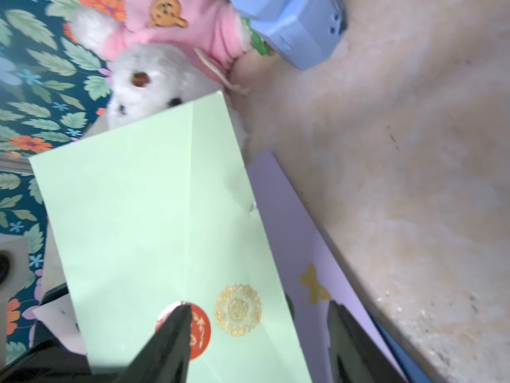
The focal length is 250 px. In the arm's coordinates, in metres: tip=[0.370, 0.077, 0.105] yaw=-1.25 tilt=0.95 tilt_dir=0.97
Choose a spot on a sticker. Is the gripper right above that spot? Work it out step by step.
Sticker: at (239, 308)
Going straight down, the gripper lands at: (345, 287)
Gap right in the image: about -0.027 m
Gap up in the image: about -0.004 m
Image right, in the arm's axes = (cos(yaw), sin(yaw)) = (cos(-1.25), sin(-1.25)) = (0.315, -0.949)
Image up, in the arm's axes = (-sin(yaw), cos(yaw)) = (0.949, 0.315)
Move = gap right * image right + gap up * image up = -0.027 * (0.315, -0.949) + (-0.004) * (0.949, 0.315) = (-0.012, 0.024) m
Target = tip + move = (0.370, 0.077) + (-0.012, 0.024) = (0.358, 0.101) m
Length of the move = sqrt((-0.012)^2 + 0.024^2) = 0.027 m
Lined up (within 0.02 m)? 0.027 >= 0.02, so no
